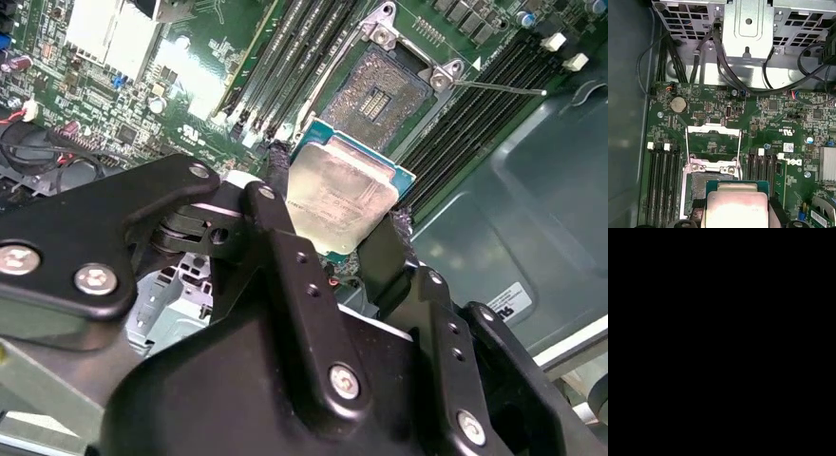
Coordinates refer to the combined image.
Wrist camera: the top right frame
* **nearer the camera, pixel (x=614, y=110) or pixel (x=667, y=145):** pixel (x=614, y=110)
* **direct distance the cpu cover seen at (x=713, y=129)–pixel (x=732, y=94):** 5.3 centimetres
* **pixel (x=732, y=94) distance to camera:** 28.4 centimetres
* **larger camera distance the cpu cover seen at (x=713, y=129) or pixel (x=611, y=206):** the cpu cover seen at (x=713, y=129)
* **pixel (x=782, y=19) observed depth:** 23.1 centimetres
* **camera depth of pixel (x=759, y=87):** 29.9 centimetres
